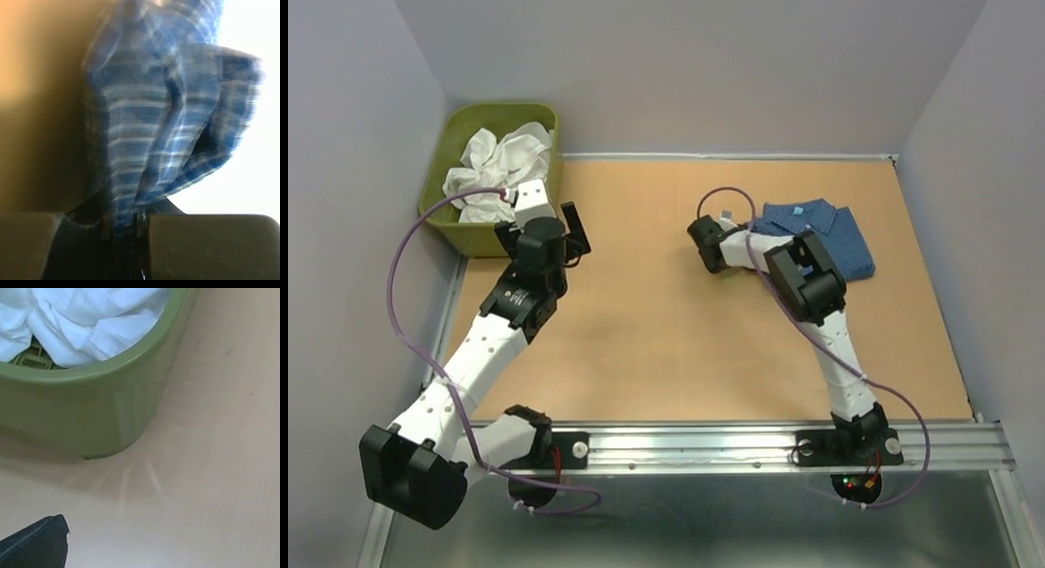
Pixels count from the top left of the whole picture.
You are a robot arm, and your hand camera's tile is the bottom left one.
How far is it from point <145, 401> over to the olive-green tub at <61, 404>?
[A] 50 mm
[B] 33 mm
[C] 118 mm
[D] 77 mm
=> D
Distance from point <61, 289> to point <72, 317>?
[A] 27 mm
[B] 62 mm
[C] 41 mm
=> A
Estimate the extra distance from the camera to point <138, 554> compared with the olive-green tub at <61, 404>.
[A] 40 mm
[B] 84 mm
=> B
